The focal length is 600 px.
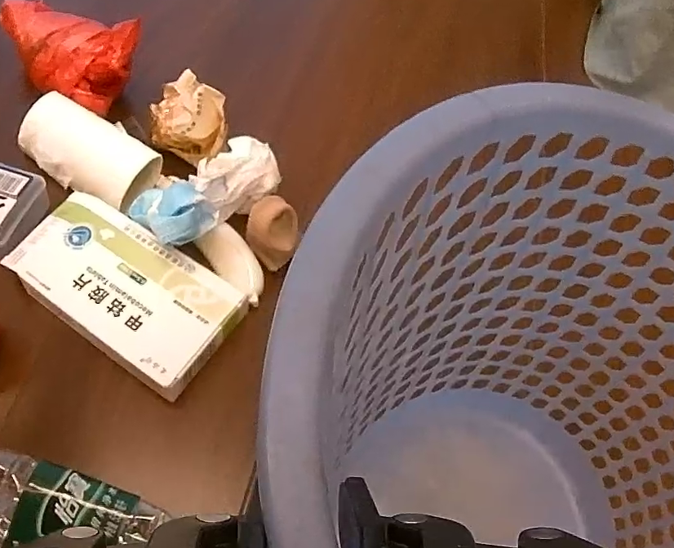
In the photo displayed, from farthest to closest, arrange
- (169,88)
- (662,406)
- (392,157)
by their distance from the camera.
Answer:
(169,88) → (662,406) → (392,157)

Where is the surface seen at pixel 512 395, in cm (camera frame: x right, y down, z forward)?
(8.6, 5.8, 28.8)

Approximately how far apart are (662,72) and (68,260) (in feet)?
1.84

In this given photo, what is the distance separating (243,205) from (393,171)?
0.26 metres

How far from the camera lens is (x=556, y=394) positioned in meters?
0.28

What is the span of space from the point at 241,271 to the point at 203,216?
0.04m

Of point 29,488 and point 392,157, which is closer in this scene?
point 392,157

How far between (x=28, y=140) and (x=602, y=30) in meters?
0.57

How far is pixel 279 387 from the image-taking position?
4.35 inches

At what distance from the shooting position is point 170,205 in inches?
13.78

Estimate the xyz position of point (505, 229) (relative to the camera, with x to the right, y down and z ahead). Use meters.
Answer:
(0.057, -0.016, 0.204)

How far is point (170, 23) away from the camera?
522 millimetres

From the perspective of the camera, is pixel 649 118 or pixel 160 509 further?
pixel 160 509

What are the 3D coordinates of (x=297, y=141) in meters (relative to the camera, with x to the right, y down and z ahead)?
(-0.030, -0.102, 0.463)

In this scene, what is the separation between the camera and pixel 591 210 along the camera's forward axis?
20.6 cm

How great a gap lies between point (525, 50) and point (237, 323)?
0.42 meters

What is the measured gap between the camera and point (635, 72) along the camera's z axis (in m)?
0.55

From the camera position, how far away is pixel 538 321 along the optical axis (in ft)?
0.81

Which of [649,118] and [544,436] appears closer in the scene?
[649,118]

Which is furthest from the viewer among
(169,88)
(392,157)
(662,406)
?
(169,88)

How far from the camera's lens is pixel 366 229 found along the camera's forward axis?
0.14m

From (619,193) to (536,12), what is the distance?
1.716 feet

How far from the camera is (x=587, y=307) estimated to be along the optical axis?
23.9cm
